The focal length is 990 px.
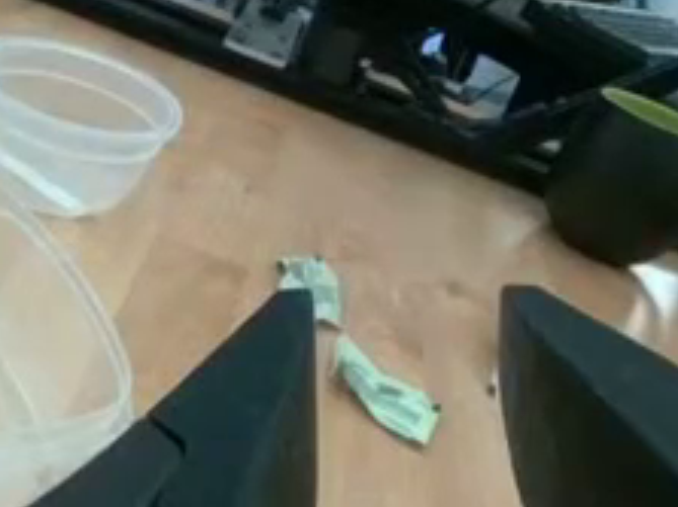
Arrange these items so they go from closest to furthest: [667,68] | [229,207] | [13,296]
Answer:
[13,296], [229,207], [667,68]

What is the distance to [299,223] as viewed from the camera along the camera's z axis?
558 mm

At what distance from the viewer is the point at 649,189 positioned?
650 millimetres

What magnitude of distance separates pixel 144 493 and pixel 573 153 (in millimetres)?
648

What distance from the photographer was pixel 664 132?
636 millimetres

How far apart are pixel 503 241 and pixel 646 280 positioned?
0.11 m

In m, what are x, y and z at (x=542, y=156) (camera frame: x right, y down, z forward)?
(0.158, -0.077, 0.767)

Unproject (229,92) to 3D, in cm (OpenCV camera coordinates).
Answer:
(-7.9, -11.7, 70.2)

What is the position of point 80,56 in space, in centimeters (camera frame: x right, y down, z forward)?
(-13.6, -10.4, 50.5)

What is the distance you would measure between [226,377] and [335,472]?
11.95 inches

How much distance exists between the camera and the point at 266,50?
749mm

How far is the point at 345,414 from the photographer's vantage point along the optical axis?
0.41 metres

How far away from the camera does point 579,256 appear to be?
0.68 m

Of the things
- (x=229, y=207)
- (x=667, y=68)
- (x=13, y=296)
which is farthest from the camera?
(x=667, y=68)

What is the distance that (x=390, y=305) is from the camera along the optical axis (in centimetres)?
51.6

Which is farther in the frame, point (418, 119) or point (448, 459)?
point (418, 119)

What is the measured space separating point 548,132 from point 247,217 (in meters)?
0.31

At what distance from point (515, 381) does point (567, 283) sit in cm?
54.8

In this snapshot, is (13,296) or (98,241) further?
(98,241)

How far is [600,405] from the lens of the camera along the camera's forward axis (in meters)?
0.08

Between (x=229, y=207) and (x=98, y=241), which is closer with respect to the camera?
(x=98, y=241)

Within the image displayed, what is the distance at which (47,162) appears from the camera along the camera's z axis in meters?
0.44

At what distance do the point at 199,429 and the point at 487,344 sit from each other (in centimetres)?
45.2
